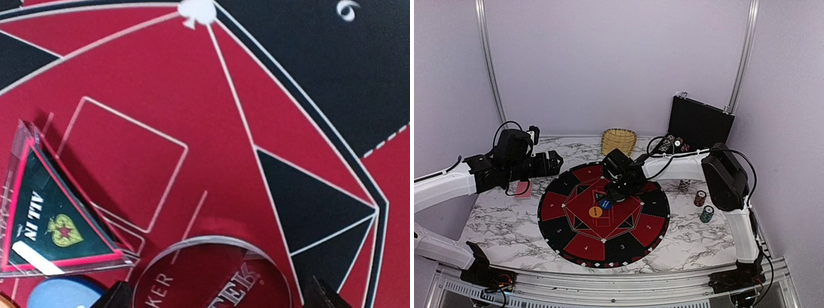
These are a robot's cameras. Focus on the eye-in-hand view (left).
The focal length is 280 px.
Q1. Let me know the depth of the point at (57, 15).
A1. 102 millimetres.

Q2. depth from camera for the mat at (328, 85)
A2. 100 millimetres.

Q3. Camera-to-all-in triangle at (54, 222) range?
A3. 93 millimetres.

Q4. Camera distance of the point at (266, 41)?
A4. 101 millimetres.

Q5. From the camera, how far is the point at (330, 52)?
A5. 101 millimetres.

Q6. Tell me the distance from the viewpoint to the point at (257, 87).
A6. 100 millimetres.

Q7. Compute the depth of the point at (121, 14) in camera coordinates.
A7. 102 millimetres.

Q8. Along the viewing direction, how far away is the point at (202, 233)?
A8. 97 millimetres.

